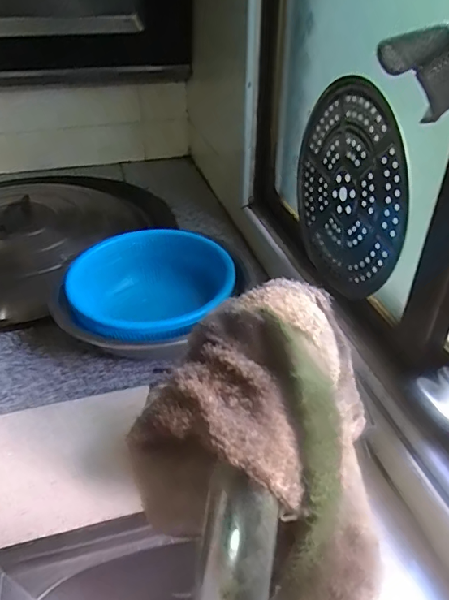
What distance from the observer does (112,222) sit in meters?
1.198

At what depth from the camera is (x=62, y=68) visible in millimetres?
1240

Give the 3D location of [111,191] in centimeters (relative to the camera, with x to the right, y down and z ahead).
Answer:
(-31.3, -30.2, 125.3)

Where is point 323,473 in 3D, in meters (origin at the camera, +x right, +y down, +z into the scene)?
(0.031, 0.055, 0.143)

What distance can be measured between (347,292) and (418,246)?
166 mm

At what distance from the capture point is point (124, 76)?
4.222ft

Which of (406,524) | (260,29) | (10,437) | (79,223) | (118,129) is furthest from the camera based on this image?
(118,129)

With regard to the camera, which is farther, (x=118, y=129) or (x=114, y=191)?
(x=118, y=129)

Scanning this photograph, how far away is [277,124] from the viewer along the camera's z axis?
81.9 centimetres

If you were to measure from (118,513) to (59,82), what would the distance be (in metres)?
1.214

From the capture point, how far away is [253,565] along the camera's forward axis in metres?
0.133

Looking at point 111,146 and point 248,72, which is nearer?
point 248,72

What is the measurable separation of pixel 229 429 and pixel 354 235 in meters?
0.513

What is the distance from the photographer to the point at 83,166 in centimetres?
145.2

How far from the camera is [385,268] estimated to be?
1.794 feet

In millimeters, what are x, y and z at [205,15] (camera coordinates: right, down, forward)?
(-48, -700, 1110)

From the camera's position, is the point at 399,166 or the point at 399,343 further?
the point at 399,343

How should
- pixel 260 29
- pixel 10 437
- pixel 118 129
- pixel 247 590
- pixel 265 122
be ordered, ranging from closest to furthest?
pixel 247 590 → pixel 10 437 → pixel 260 29 → pixel 265 122 → pixel 118 129

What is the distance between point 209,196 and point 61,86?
54.0 centimetres

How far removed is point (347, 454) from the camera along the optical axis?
0.501 ft

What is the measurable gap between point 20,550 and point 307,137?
648mm

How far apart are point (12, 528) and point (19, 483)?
0.169 ft

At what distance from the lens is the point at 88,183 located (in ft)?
4.245
